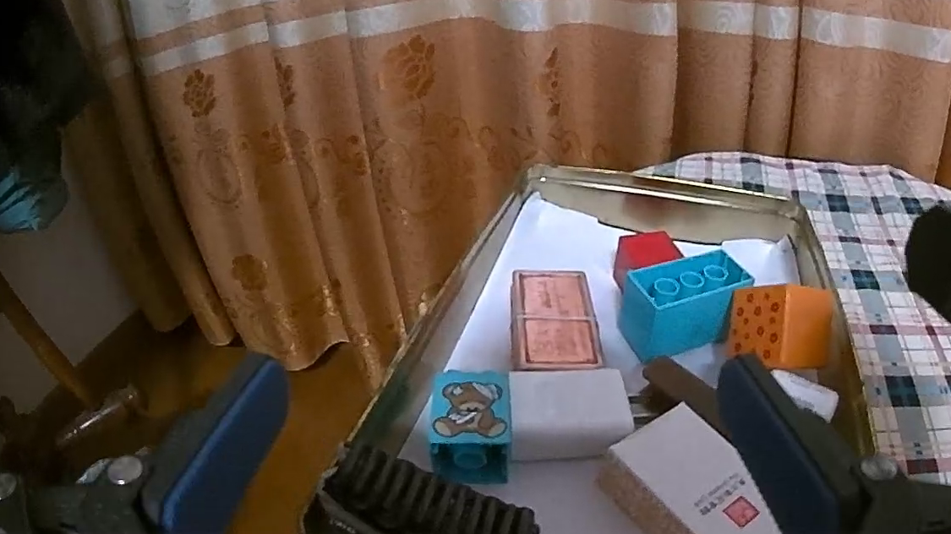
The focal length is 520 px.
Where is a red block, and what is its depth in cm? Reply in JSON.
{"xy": [644, 248], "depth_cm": 29.2}
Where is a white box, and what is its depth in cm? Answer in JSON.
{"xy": [677, 477], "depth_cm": 16.6}
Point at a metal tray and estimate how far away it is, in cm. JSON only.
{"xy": [640, 203], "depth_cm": 35.0}
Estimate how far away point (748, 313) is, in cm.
22.5
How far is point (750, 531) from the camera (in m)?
0.14
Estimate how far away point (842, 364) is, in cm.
19.2
